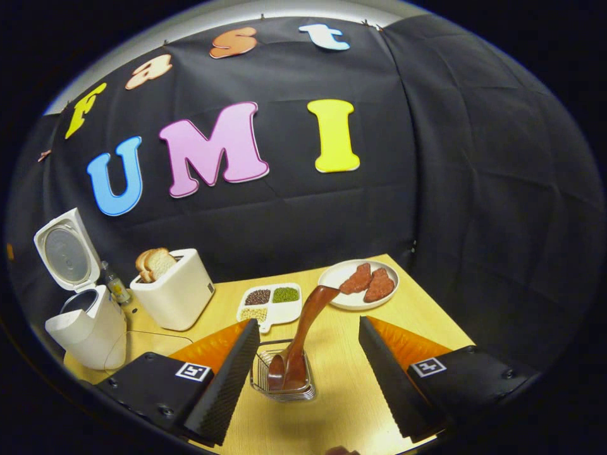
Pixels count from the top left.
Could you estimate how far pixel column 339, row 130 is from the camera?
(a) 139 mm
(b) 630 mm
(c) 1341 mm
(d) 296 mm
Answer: (b) 630 mm
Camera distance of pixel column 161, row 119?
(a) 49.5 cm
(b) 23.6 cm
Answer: (a) 49.5 cm
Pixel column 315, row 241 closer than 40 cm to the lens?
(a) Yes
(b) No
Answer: (b) No
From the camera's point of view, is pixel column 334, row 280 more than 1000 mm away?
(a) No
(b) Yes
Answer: (a) No
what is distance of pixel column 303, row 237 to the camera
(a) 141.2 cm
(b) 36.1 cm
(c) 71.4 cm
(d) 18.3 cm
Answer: (c) 71.4 cm
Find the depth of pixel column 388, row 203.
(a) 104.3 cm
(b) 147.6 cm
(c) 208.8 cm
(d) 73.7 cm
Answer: (d) 73.7 cm
